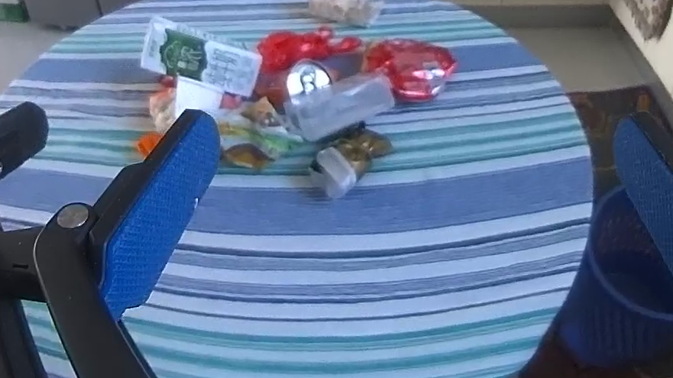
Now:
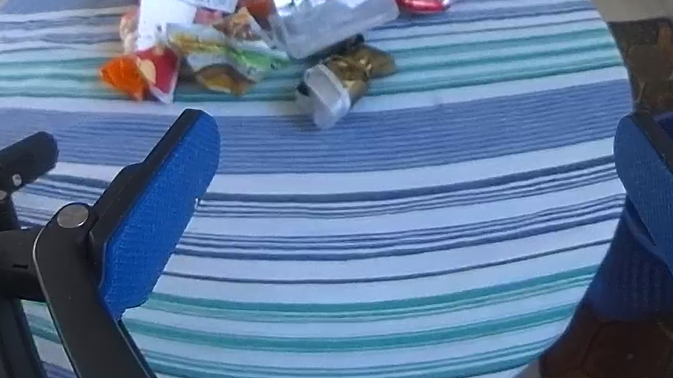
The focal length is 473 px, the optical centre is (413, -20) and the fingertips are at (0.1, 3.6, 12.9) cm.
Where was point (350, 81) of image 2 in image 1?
[355, 161]
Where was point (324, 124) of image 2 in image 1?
[334, 195]
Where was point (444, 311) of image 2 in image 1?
[436, 340]
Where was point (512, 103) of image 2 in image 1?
[491, 178]
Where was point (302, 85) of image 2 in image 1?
[315, 163]
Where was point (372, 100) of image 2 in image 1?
[374, 176]
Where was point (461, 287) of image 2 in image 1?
[449, 323]
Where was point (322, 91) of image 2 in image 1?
[333, 169]
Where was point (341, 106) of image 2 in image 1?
[349, 182]
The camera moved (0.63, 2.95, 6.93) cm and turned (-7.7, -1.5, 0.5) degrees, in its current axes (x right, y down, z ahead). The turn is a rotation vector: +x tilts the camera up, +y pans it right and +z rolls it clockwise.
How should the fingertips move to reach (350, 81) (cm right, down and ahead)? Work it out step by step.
Match in image 1: (355, 161)
Lens distortion: too large to triangulate
Depth ~ 30.9 cm
Right of the camera ~ -4.2 cm
Down from the camera ~ 6.8 cm
Offset = (right, down, depth) - fingertips = (-4.2, 6.8, 30.9) - (0.1, 3.6, 12.9) = (-4.3, 3.2, 18.0) cm
Between the fingers? no
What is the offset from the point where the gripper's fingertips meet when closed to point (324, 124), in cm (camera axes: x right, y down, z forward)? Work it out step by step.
Match in image 1: (334, 195)
Lens distortion: too large to triangulate
Depth ~ 29.6 cm
Right of the camera ~ -5.8 cm
Down from the camera ~ 9.4 cm
Offset = (right, down, depth) - fingertips = (-5.8, 9.4, 29.6) - (0.1, 3.6, 12.9) = (-5.9, 5.8, 16.7) cm
Between the fingers? no
